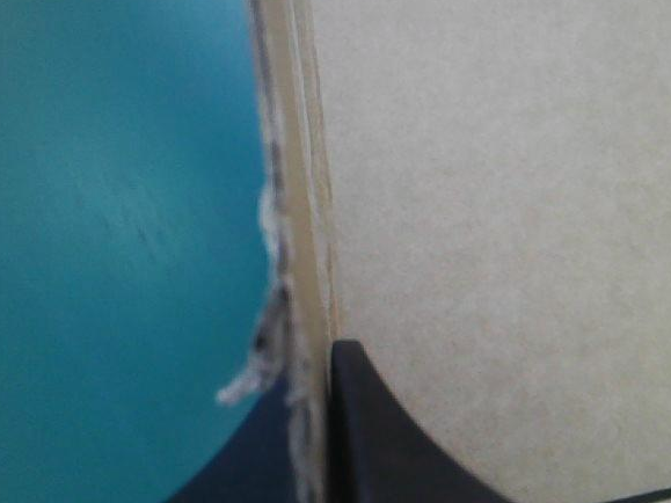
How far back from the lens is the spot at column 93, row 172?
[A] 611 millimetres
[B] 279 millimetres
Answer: B
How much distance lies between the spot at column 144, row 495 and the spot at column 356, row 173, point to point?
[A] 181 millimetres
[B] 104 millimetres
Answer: A
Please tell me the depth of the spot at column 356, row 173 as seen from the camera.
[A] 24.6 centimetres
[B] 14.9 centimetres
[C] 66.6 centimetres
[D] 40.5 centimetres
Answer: A
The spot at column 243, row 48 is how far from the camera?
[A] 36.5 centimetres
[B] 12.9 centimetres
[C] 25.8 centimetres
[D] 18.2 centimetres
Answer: C
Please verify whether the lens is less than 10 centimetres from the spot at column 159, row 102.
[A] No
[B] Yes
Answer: A
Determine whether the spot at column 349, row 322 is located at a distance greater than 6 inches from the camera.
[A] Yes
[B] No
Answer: A
